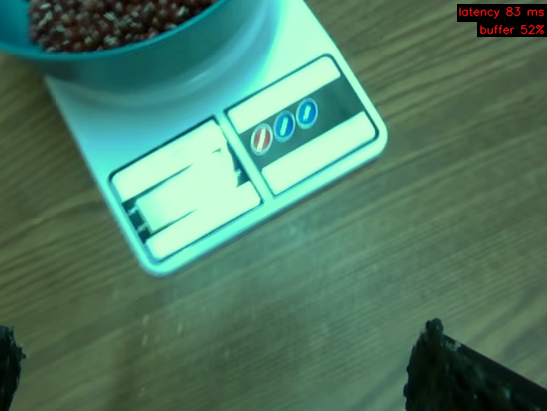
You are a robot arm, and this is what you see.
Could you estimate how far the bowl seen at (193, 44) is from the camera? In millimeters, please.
167 mm
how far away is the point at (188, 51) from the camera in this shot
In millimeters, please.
172 mm
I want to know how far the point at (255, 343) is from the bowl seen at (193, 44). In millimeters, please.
153 mm
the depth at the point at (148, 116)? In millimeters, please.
222 mm
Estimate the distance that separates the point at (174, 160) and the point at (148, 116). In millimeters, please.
29 mm
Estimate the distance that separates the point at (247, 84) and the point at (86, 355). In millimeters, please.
174 mm
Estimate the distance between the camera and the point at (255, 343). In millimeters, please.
223 mm
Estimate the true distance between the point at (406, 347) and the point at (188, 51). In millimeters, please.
182 mm
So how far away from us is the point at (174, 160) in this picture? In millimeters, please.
220 mm
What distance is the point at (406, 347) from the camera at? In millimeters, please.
226 mm
